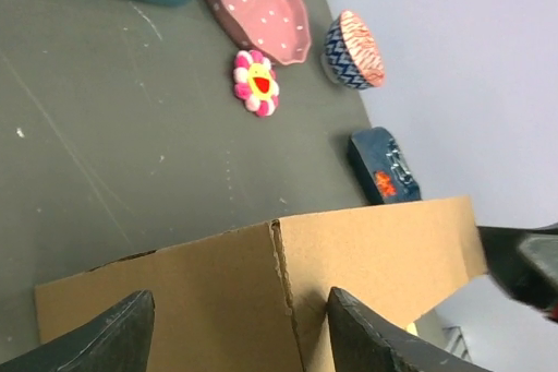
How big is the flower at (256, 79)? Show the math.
True span ≈ 7.1 cm
Edge pixels: (256, 50), (256, 115)
Apparent span = 115 − 50 = 65 px
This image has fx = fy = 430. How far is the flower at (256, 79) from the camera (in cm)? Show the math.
Distance = focal length × true span ÷ apparent span = 430 × 7.1 ÷ 65 = 47.0 cm
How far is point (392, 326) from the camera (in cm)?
10.7
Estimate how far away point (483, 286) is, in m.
0.715
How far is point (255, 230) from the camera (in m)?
0.139
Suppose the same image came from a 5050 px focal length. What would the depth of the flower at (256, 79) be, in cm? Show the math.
Distance = focal length × true span ÷ apparent span = 5050 × 7.1 ÷ 65 = 551.6 cm
